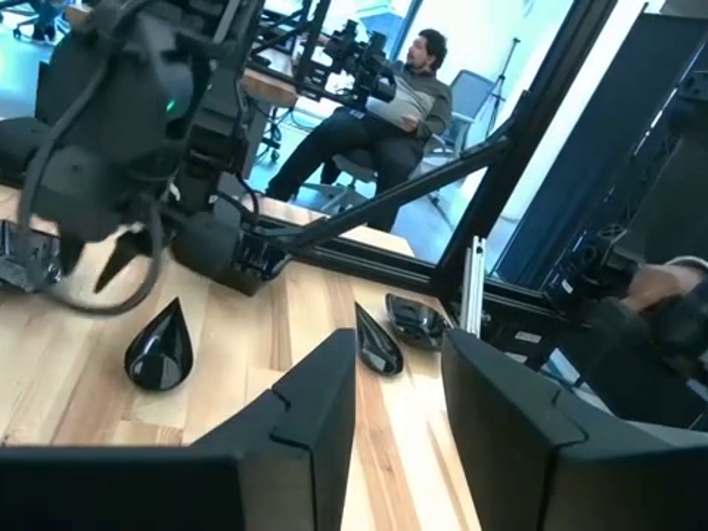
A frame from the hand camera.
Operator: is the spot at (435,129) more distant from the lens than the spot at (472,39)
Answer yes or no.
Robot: No.
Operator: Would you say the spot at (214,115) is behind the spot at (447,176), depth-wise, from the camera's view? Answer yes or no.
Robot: No.
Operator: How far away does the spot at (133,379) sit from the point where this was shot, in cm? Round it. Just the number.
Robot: 36
